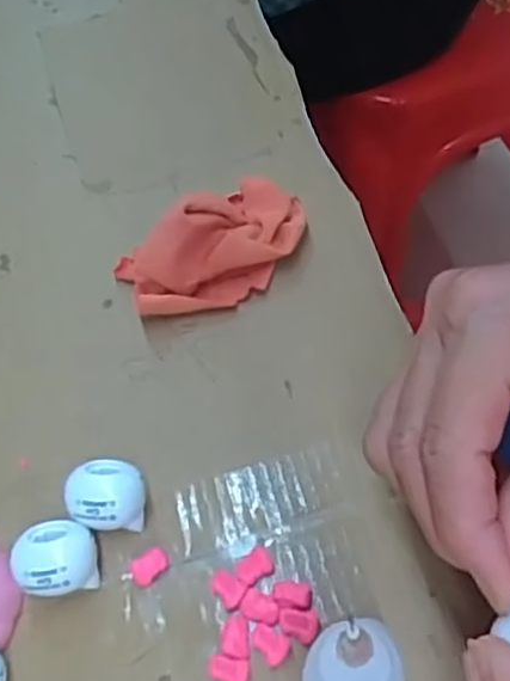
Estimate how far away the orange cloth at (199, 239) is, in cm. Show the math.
Edges: (134, 294), (301, 203)
Real span ~ 7.4 cm
Span in pixels = sqrt((301 - 134)**2 + (294 - 203)**2) = 190 px
Focal length ~ 780 px
Distance = focal length * real span / span in pixels = 780 * 7.4 / 190 = 30.4 cm
